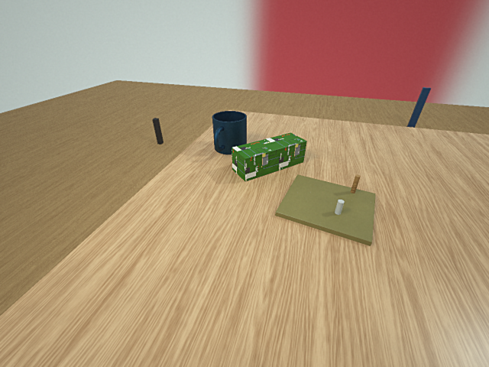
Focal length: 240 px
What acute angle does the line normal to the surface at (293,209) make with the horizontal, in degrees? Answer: Approximately 90 deg.
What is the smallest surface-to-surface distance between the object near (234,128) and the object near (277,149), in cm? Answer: Approximately 5.1 cm.
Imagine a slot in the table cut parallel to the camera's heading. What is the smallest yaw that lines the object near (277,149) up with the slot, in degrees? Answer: Approximately 59 deg.
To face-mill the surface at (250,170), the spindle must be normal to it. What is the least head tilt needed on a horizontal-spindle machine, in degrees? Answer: Approximately 0 deg.
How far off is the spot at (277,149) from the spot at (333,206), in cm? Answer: Approximately 15.5 cm.
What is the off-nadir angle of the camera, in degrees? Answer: Approximately 56 deg.
